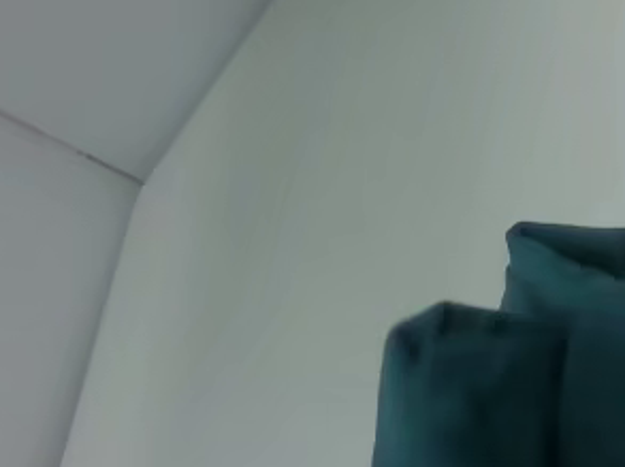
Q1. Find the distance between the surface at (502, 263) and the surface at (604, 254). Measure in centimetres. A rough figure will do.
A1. 11 centimetres.

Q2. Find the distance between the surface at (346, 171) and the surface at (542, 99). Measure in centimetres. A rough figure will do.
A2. 22 centimetres.

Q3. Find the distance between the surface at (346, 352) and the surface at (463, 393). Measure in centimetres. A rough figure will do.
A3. 28 centimetres.

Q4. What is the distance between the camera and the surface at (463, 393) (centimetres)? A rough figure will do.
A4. 35 centimetres.

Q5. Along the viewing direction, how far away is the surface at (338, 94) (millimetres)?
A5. 836 millimetres.

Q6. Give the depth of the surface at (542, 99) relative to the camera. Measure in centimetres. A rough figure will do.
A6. 55 centimetres.

